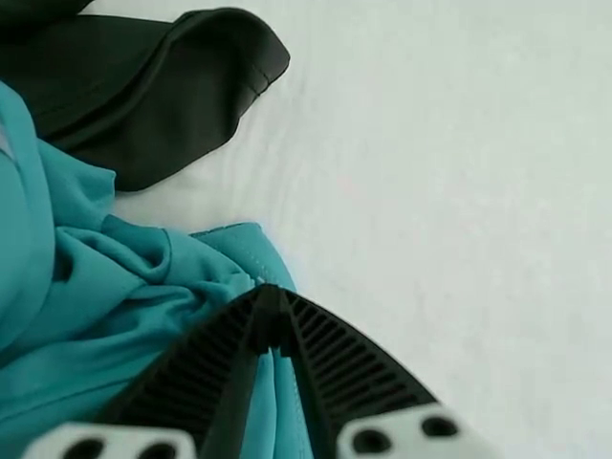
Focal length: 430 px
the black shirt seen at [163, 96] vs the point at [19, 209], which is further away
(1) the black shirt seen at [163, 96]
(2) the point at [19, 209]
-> 1
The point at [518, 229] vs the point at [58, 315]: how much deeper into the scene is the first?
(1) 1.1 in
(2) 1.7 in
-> 2
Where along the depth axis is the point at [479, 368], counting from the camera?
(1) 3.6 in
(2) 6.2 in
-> 2
